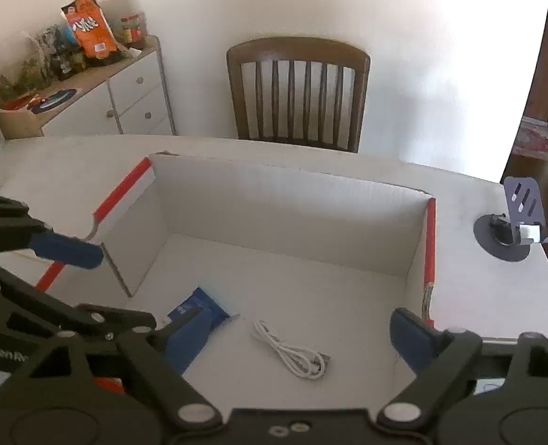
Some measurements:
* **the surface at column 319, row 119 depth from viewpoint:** 113 centimetres
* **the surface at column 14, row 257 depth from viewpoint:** 40 centimetres
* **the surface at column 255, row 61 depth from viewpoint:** 103 centimetres
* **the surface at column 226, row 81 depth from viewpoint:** 116 centimetres
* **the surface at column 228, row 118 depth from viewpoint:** 127 centimetres
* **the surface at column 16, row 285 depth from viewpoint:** 12 centimetres
